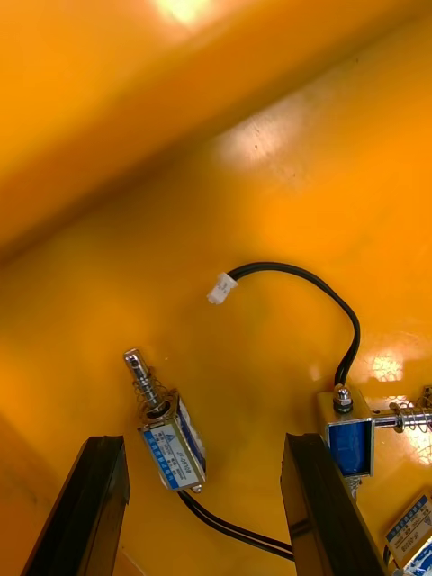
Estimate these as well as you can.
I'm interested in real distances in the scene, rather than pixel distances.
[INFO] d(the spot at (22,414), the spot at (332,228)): 12.5 cm
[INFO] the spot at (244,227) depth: 10.7 cm
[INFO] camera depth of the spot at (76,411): 12.7 cm
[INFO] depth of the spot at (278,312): 11.5 cm
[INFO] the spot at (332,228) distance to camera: 10.7 cm
